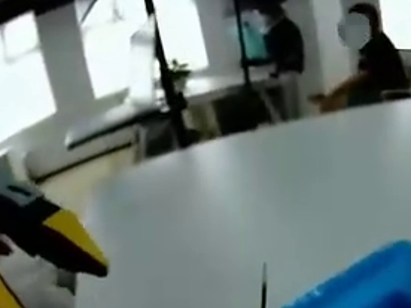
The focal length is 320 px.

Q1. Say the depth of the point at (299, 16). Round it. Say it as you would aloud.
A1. Four hundred two centimetres.

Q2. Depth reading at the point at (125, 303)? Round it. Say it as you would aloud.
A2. Twenty-nine centimetres.

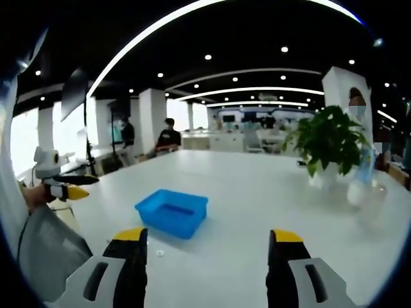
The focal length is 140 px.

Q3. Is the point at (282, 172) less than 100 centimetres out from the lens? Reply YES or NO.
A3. YES.

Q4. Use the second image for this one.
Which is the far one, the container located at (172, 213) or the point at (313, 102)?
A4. The point at (313, 102).

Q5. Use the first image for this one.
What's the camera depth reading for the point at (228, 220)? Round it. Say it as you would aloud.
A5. Forty centimetres.

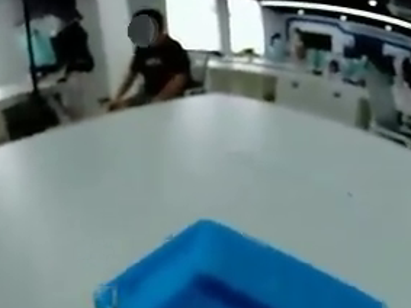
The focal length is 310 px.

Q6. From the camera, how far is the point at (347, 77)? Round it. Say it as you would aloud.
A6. Four hundred ninety-six centimetres.

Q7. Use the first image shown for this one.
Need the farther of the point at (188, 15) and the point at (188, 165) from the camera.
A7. The point at (188, 15).

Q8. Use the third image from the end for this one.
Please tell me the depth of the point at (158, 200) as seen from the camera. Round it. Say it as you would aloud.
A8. Fifty-two centimetres.

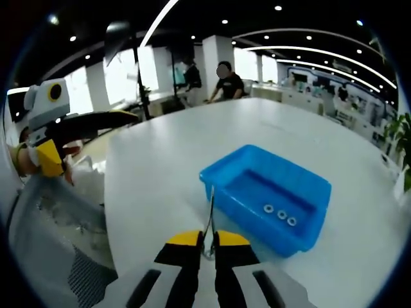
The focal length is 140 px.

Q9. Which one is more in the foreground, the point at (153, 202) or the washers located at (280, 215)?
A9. The washers located at (280, 215).

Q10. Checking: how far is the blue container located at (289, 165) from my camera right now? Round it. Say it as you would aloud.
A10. Nineteen centimetres.

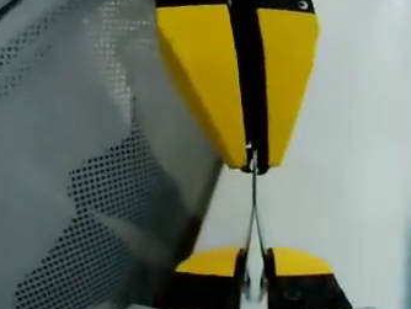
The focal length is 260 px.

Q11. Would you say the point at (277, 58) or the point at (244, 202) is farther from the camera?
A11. The point at (244, 202).

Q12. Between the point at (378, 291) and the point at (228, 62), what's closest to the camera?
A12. The point at (228, 62).

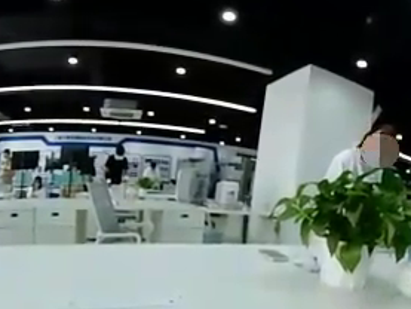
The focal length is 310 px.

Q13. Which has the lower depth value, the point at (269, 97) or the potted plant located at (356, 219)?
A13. The potted plant located at (356, 219).

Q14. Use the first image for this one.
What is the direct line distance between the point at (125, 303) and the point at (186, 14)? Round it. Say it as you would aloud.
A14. Four hundred seventeen centimetres.

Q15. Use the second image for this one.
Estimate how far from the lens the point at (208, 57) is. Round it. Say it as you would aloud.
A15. Two hundred forty centimetres.

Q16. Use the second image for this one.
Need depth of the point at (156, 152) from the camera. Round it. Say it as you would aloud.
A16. Two hundred thirty-nine centimetres.

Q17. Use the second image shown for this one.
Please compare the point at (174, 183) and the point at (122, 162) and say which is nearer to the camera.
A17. The point at (174, 183).

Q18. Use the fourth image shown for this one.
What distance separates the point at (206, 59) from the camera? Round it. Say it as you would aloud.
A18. Three hundred one centimetres.

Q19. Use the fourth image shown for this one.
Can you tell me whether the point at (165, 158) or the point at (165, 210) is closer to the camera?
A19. The point at (165, 210).

